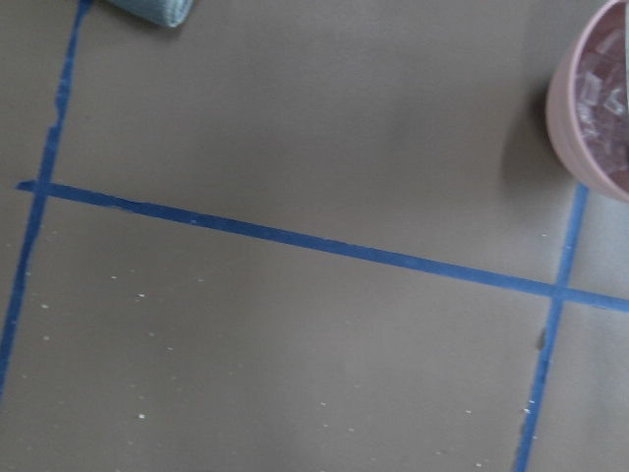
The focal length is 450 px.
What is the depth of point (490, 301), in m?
0.352
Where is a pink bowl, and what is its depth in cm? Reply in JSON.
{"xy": [586, 105], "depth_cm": 31.2}
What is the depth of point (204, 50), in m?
0.339
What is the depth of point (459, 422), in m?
0.351
